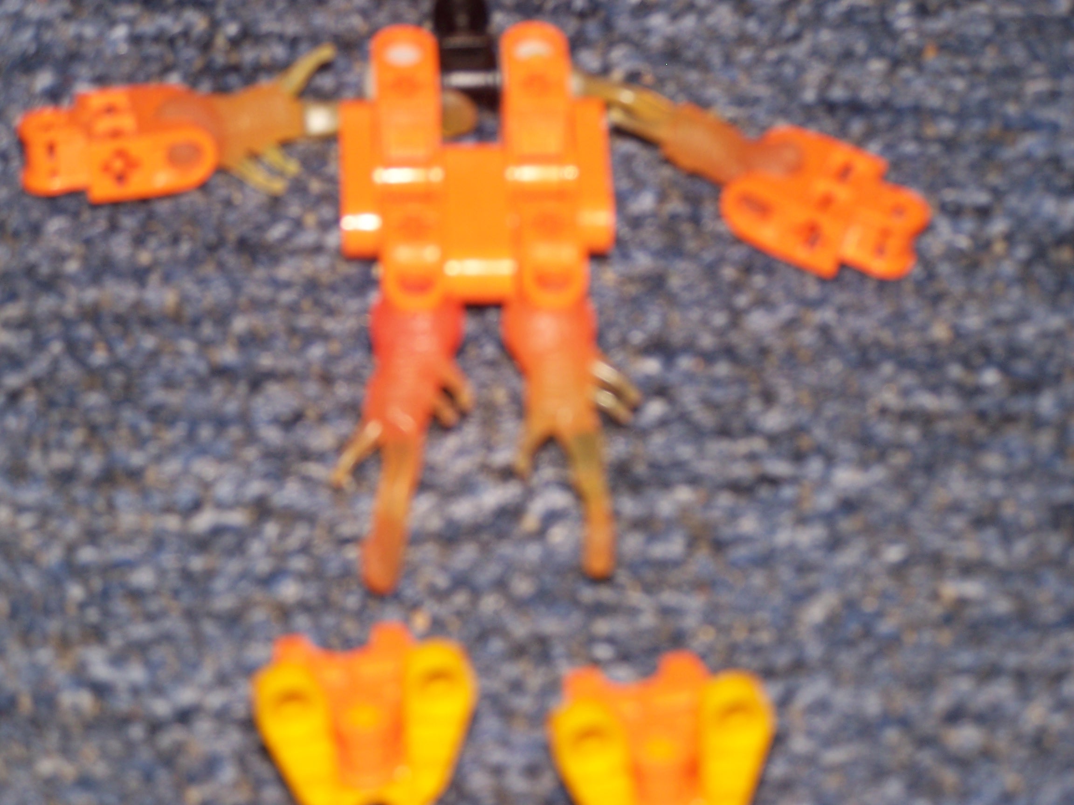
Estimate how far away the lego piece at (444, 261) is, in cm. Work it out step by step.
Endpoints: (390, 24), (390, 590)
Real size ≈ 6.9 cm
Size in the image = 590 − 24 = 566 px
Focal length ≈ 4310 px
Distance from the camera = focal length × real size ÷ size in the image = 4310 × 6.9 ÷ 566 = 52.5 cm
